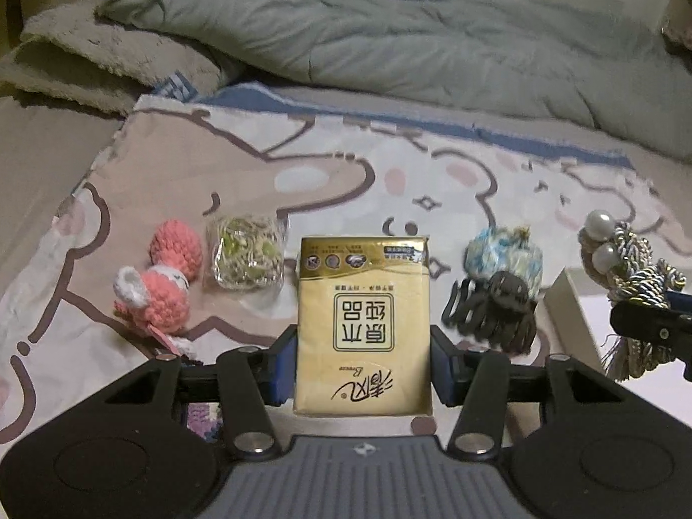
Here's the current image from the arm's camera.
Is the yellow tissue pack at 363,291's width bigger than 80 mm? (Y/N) N
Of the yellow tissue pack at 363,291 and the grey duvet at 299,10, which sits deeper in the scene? The grey duvet
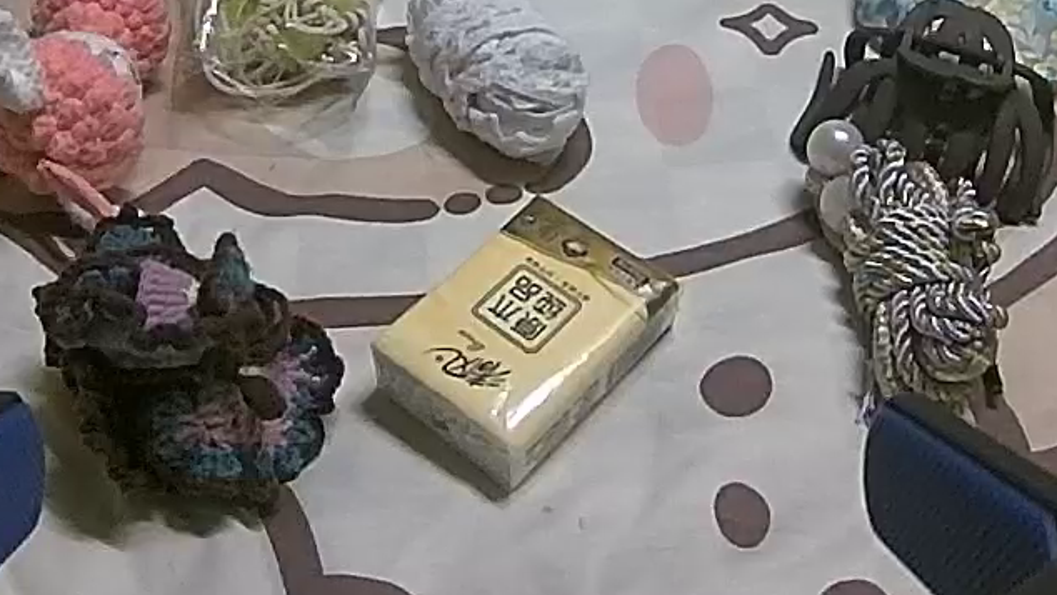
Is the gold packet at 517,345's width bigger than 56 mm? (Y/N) Y
